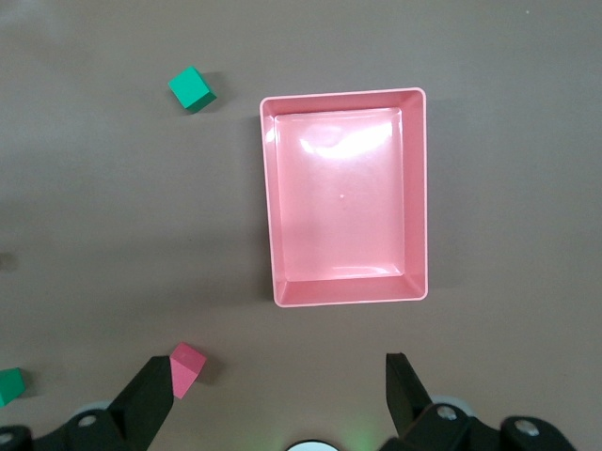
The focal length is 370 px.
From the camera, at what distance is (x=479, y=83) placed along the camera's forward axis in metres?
0.607

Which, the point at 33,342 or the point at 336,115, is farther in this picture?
the point at 33,342

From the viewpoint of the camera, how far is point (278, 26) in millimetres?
602

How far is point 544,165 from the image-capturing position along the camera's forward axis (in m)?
0.626

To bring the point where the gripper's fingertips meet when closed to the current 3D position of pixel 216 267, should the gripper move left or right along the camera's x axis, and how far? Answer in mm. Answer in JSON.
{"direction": "left", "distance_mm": 148}

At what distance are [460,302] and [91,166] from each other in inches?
28.10

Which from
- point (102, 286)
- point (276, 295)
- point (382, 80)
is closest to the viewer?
point (276, 295)

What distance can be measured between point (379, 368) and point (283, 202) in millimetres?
367

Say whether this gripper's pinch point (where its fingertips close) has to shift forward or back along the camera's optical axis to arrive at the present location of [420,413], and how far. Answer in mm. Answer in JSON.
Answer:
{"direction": "back", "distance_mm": 53}

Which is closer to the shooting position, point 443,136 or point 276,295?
point 276,295

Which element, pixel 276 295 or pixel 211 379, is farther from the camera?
pixel 211 379

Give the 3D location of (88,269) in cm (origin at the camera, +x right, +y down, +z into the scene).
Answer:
(-40.2, 7.9, 67.8)

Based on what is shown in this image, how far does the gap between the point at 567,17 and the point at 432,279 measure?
0.484 metres

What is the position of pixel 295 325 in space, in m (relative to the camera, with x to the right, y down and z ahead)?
(-0.014, 0.186, 0.685)

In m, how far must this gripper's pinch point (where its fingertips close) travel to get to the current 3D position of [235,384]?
0.611

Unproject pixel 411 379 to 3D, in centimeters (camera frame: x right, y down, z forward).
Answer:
(3.7, 5.2, 12.4)

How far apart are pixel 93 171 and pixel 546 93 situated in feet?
2.612

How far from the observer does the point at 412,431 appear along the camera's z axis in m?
0.097

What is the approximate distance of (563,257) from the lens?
650 mm

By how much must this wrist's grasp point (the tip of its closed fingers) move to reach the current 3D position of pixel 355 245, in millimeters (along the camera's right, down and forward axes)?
(105, -26, 495)

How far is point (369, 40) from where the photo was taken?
1.974 feet

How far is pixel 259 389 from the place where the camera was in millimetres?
708

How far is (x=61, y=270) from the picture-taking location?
0.680 meters

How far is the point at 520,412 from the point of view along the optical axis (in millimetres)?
702

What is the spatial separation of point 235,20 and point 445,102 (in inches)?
14.90

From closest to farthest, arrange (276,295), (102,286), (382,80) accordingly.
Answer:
(276,295) → (382,80) → (102,286)

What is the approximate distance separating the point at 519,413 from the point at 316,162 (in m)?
0.626
